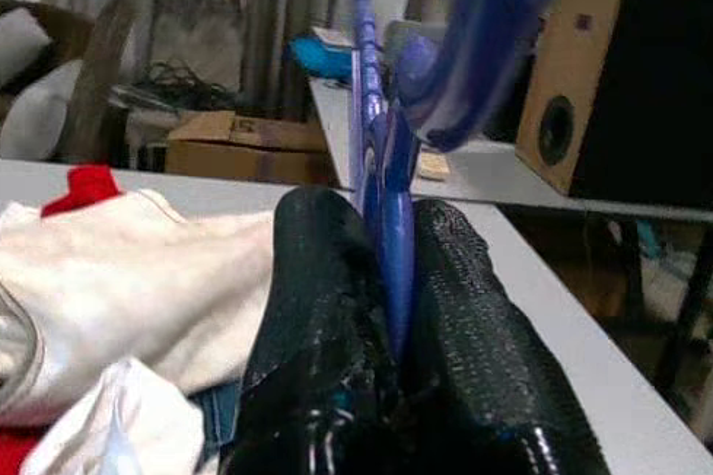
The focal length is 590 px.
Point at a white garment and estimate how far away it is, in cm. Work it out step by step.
Location: (115, 461)
Endpoints: (41, 442), (201, 442)
Size in the image = 201 - 41 = 160 px
Actual size: about 6.4 cm
Distance = focal length * actual size / size in the image = 590 * 6.4 / 160 = 23.6 cm
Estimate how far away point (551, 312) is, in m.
0.57
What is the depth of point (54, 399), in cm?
25.9
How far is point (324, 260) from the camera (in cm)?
7.2
